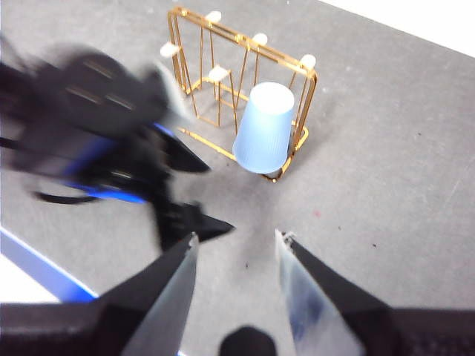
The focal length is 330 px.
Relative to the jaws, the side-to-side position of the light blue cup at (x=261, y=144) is 0.025 m right.
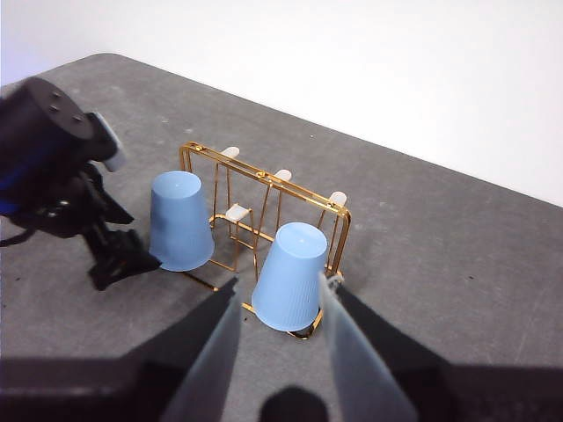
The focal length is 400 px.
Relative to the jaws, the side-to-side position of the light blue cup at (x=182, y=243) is 0.124 m left.
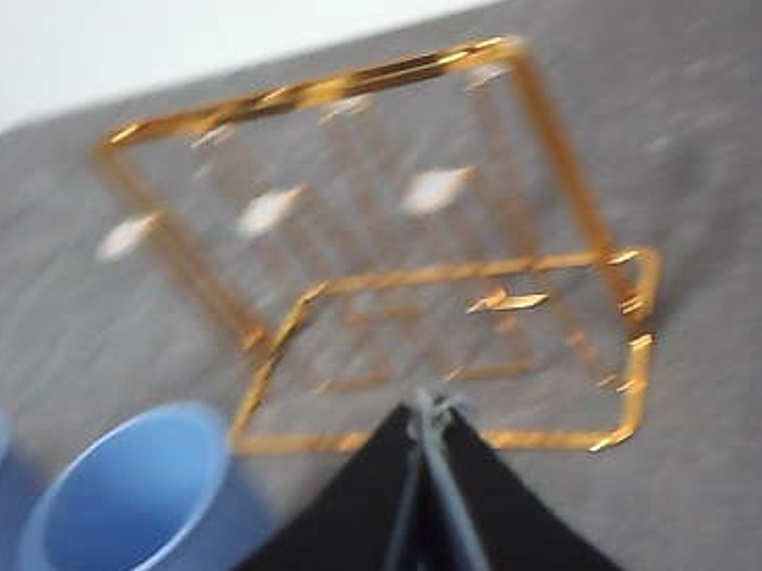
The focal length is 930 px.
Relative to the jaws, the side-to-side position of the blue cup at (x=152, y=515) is 0.119 m left.
